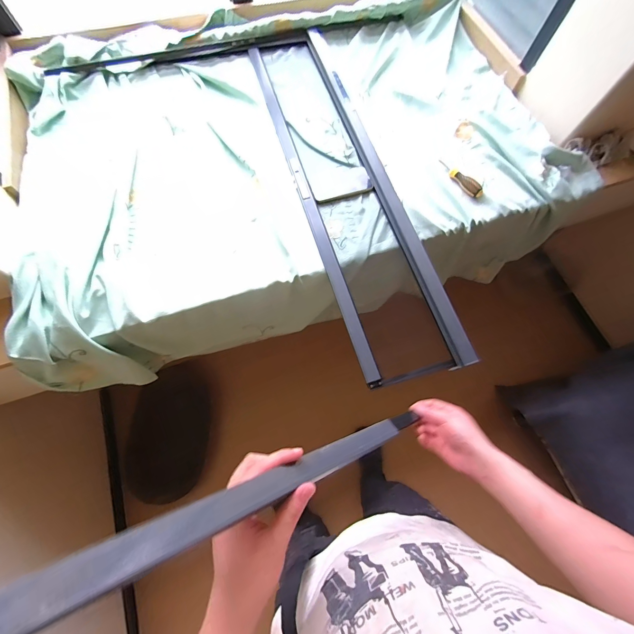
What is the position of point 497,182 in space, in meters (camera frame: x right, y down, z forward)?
(0.502, -0.375, 0.859)

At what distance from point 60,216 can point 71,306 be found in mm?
296

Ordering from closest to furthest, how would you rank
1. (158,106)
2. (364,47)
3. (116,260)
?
(116,260) → (158,106) → (364,47)

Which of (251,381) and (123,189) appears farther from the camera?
(251,381)

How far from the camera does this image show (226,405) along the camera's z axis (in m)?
1.34

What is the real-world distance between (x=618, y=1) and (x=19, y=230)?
1.60 metres

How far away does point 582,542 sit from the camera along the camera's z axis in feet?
1.18

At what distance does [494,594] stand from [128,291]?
0.78 meters

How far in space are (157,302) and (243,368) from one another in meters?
0.72

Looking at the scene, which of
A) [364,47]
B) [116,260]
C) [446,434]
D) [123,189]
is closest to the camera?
[446,434]

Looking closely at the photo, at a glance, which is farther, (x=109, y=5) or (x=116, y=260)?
(x=109, y=5)

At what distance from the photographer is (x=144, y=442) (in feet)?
4.26

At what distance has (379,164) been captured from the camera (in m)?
0.83

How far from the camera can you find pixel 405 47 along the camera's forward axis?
0.97 meters

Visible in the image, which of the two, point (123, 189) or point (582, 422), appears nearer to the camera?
point (123, 189)

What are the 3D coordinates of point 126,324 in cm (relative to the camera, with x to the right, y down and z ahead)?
(-41.7, 1.6, 67.5)

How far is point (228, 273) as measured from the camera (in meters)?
0.73

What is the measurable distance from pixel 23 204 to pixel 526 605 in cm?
113.5

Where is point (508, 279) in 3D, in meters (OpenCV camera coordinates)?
(0.996, -0.194, 1.606)

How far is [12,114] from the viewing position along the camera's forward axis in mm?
815

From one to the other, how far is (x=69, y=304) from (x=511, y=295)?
5.970 feet

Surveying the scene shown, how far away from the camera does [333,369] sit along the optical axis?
1.44 meters

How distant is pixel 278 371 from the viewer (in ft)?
4.59
